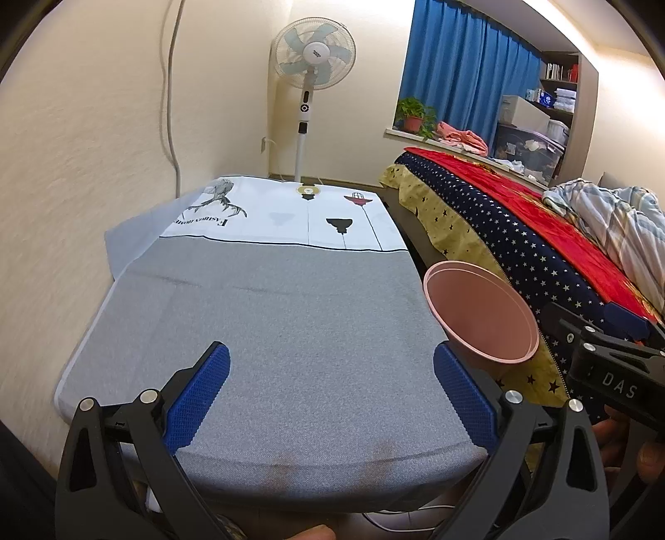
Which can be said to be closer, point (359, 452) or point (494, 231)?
point (359, 452)

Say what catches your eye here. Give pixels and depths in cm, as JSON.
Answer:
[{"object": "grey cloth", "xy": [270, 324], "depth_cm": 29.2}]

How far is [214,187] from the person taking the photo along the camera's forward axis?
60.9 centimetres

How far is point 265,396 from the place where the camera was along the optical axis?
216 millimetres

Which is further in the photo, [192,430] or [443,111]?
[443,111]

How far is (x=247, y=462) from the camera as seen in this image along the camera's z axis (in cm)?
15.9

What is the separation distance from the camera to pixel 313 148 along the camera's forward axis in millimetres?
1549

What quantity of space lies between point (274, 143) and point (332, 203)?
1174 mm

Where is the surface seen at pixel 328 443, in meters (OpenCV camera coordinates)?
(-0.004, 0.150, 0.187)

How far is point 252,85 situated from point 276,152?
2.379 feet

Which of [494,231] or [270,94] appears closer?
[494,231]

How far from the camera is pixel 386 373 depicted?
0.843 feet

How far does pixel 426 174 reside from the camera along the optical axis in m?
0.878

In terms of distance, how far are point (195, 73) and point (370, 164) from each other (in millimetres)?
1434

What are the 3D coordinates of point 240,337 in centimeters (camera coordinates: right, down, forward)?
(-10.3, 7.4, 26.7)

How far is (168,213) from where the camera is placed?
42.5 centimetres

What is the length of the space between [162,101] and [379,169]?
1.569 metres

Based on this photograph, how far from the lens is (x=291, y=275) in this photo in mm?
372
